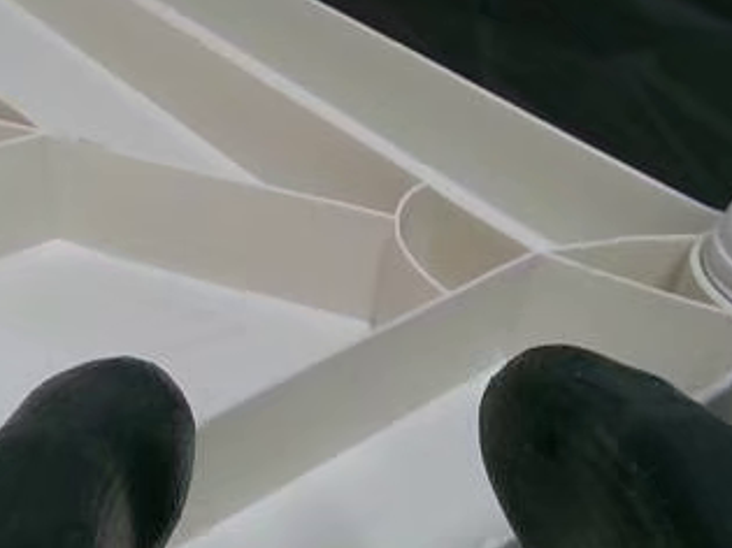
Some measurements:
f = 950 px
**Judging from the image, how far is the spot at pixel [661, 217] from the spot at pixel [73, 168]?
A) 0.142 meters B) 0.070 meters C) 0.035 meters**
A

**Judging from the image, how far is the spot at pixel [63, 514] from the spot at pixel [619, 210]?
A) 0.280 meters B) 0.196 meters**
B

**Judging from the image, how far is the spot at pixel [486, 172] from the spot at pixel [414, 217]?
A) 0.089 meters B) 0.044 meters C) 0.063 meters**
B

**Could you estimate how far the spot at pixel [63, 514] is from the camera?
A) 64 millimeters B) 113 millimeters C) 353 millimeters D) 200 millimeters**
A

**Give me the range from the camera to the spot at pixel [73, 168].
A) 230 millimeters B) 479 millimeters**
A

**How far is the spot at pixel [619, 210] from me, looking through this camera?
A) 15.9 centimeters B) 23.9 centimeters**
B

